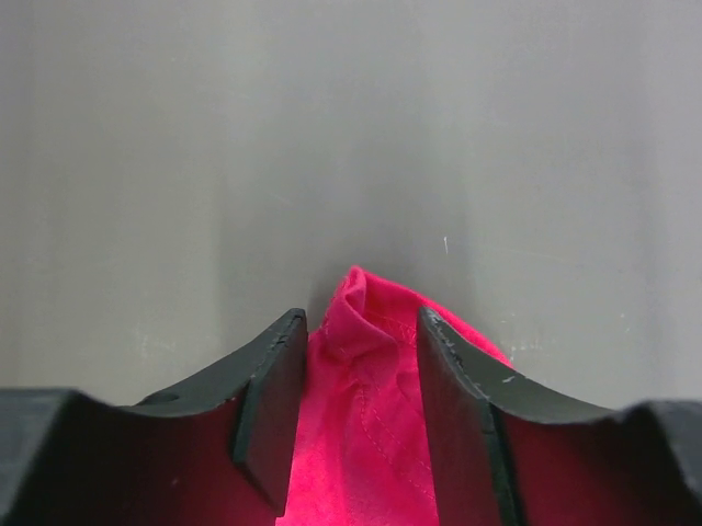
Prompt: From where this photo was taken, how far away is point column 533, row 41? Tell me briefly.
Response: About 168 millimeters.

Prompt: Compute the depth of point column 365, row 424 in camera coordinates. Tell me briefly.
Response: 141 millimeters.

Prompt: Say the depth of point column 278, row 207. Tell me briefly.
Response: Maybe 161 millimeters.

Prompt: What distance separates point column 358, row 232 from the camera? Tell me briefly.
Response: The camera is 161 millimeters from point column 358, row 232.

